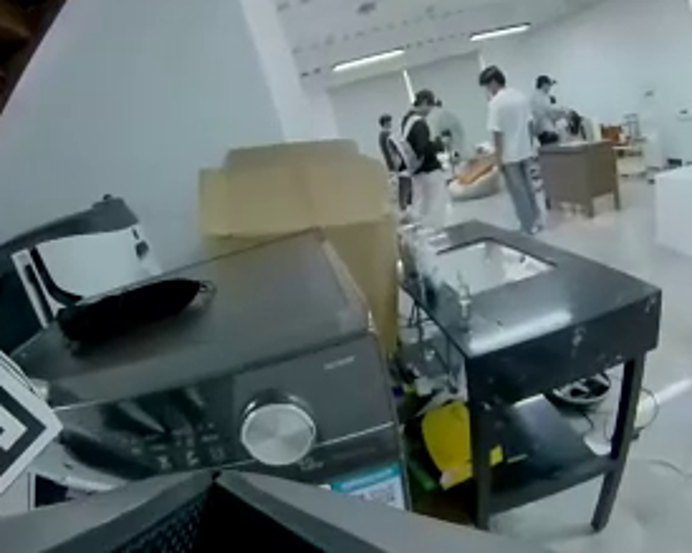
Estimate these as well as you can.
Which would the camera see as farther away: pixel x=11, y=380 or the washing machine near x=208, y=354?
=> The washing machine near x=208, y=354.
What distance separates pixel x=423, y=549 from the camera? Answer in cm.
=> Roughly 7.0 cm.
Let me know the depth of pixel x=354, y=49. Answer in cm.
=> Roughly 458.7 cm.
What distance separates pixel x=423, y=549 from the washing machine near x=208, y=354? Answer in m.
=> Roughly 0.306 m.
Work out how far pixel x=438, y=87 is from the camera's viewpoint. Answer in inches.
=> Roughly 220.0 in.
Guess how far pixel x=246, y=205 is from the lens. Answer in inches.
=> Roughly 41.7 in.
